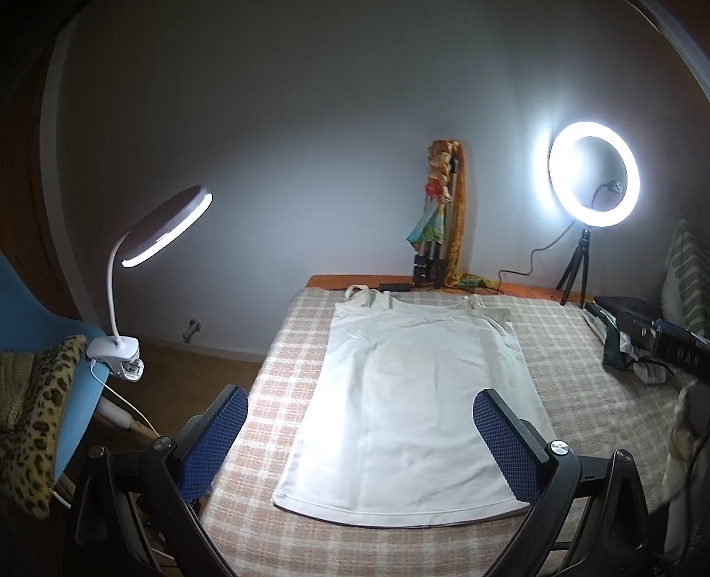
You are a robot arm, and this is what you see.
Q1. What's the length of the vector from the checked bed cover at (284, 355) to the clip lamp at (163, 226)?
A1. 32.2cm

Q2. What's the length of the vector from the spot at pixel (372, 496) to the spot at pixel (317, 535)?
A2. 7.6cm

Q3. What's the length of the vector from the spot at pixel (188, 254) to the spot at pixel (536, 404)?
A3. 93.1cm

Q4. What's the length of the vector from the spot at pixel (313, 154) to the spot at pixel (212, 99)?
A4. 33.0cm

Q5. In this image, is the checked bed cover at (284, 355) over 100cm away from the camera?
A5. No.

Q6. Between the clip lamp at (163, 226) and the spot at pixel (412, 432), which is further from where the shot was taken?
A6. It's the spot at pixel (412, 432).

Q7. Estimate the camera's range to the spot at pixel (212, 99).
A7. It's roughly 46.8cm from the lens.

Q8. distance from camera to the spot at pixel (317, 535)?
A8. The camera is 20.6cm from the spot at pixel (317, 535).

